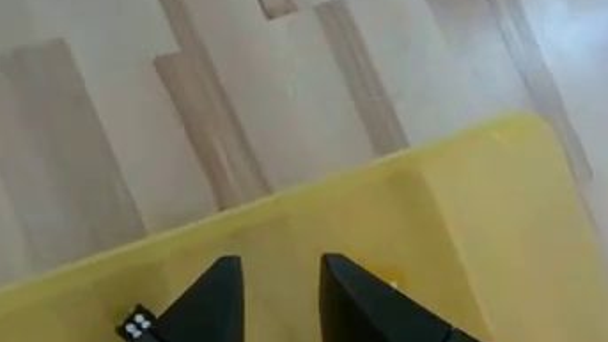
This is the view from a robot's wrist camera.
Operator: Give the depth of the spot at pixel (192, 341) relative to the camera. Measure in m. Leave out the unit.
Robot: 0.070
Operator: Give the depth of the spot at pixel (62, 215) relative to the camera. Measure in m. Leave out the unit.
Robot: 0.216
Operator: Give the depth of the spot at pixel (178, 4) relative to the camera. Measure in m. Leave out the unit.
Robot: 0.250
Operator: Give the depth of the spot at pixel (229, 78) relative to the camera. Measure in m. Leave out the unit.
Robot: 0.254
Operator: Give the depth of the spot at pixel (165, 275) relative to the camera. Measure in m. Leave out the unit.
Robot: 0.227
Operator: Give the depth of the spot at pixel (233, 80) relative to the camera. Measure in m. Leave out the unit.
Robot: 0.254
